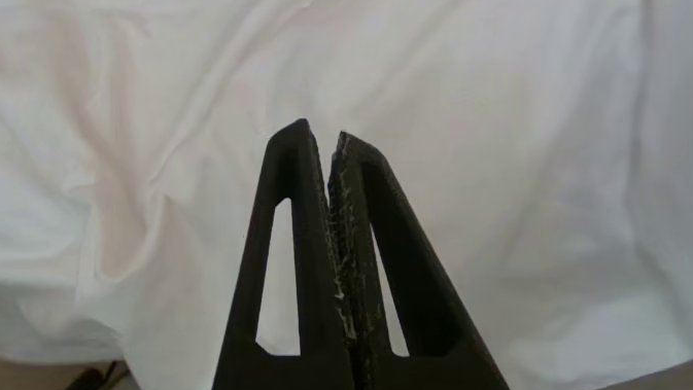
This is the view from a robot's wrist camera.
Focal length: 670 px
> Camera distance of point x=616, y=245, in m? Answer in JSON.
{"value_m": 0.302}
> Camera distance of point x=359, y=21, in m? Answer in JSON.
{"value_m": 0.301}
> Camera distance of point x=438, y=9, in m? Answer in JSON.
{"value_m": 0.289}
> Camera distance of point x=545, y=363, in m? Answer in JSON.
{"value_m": 0.365}
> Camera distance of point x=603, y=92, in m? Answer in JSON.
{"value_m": 0.278}
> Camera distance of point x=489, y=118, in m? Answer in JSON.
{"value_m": 0.276}
